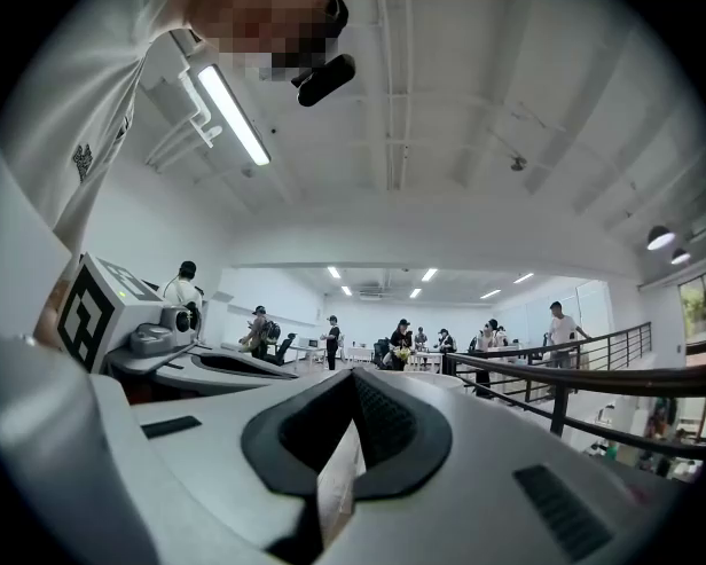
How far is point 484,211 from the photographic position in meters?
2.246

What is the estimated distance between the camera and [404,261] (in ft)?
7.502

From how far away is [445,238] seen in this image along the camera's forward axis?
2.267m

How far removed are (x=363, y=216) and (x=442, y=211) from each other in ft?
3.976

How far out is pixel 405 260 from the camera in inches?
90.14

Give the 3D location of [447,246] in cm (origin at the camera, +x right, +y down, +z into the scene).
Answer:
(133.2, -50.4, 224.2)

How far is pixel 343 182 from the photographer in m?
2.542

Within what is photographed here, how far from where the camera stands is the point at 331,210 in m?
2.663

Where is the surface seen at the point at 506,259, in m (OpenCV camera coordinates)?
(2.273, -0.349, 2.072)

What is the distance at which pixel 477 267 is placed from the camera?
2124 millimetres

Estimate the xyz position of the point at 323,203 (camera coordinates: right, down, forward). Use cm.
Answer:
(-48.7, -132.3, 272.5)

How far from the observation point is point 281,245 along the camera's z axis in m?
2.694

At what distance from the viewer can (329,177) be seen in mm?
2447
